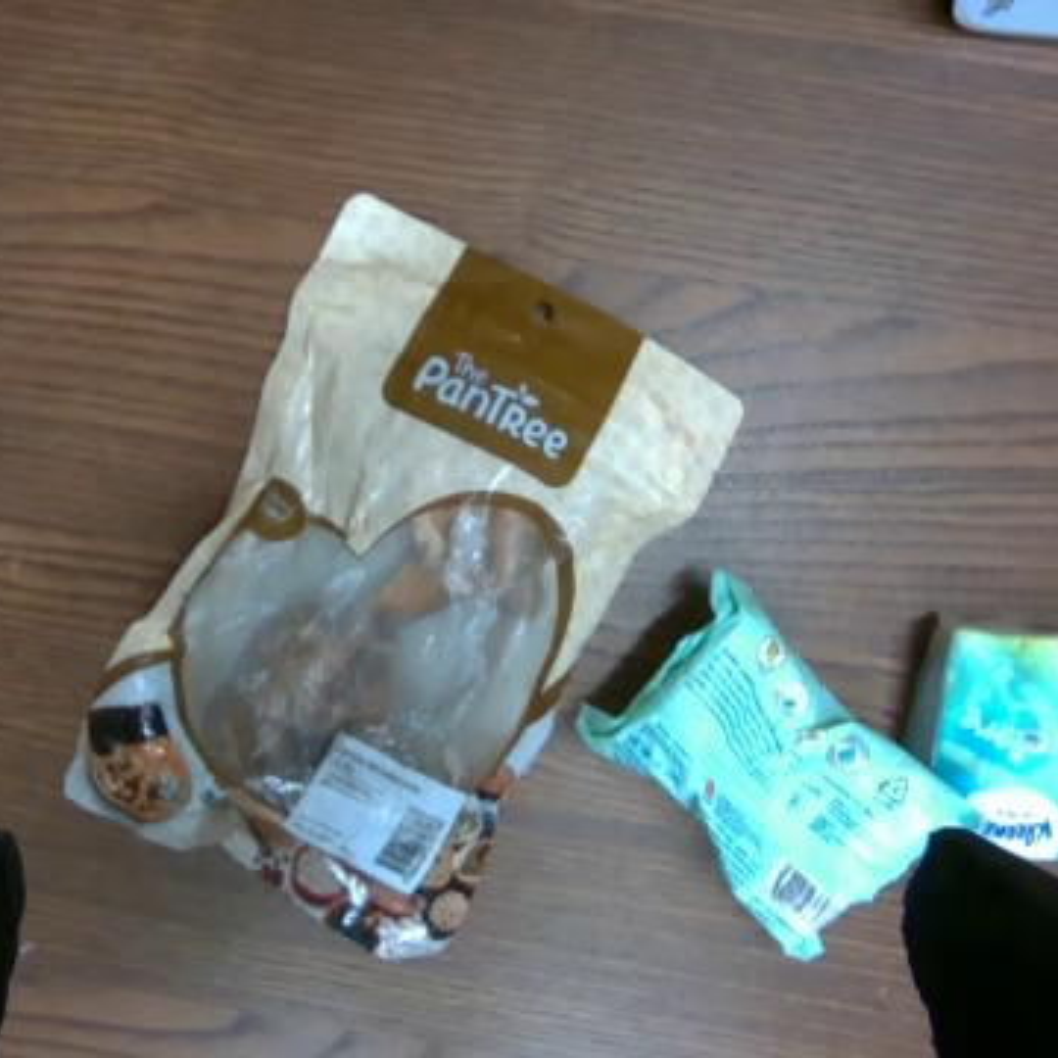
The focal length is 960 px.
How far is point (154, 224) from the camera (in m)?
0.340
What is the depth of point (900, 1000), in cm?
33.8
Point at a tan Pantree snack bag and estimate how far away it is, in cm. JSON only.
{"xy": [492, 439], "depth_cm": 30.5}
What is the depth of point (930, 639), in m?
0.334
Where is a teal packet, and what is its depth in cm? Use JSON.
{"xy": [818, 806], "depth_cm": 31.0}
